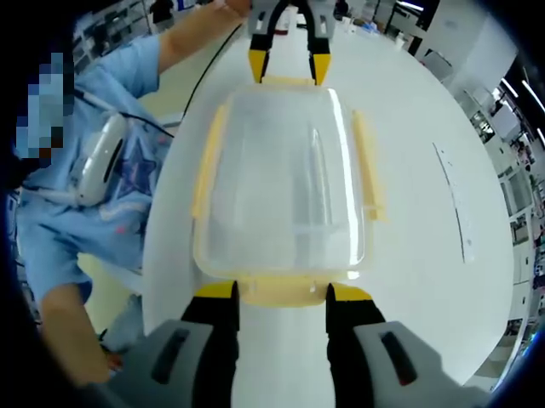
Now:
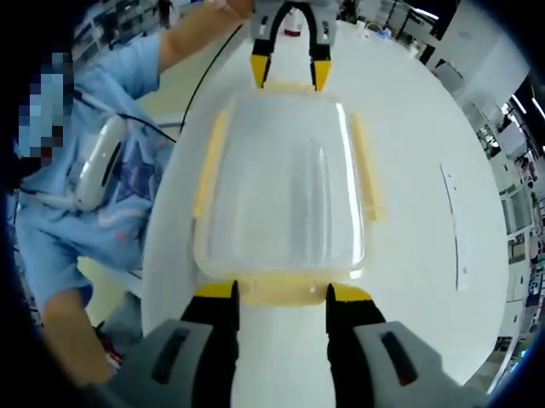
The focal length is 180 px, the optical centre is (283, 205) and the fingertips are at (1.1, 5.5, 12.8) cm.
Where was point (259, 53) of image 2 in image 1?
[257, 48]
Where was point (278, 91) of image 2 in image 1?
[277, 86]
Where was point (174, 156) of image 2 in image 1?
[171, 154]
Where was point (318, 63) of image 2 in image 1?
[318, 56]
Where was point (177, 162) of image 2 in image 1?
[175, 160]
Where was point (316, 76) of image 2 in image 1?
[315, 70]
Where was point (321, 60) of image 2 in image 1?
[320, 54]
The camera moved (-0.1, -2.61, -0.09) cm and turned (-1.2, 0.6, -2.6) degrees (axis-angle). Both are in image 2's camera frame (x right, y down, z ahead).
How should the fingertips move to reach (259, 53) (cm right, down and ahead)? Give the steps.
Match in image 1: (257, 48)
Lens distortion: too large to triangulate
Depth by eye ~ 14.4 cm
Right of the camera ~ -2.6 cm
Down from the camera ~ -17.0 cm
Offset = (right, down, depth) - fingertips = (-2.6, -17.0, 14.4) - (1.1, 5.5, 12.8) = (-3.7, -22.5, 1.6) cm
Between the fingers? no
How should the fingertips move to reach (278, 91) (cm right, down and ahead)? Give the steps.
Match in image 1: (277, 86)
Lens distortion: too large to triangulate
Depth by eye ~ 18.9 cm
Right of the camera ~ -0.5 cm
Down from the camera ~ -14.1 cm
Offset = (right, down, depth) - fingertips = (-0.5, -14.1, 18.9) - (1.1, 5.5, 12.8) = (-1.6, -19.6, 6.1) cm
Between the fingers? no
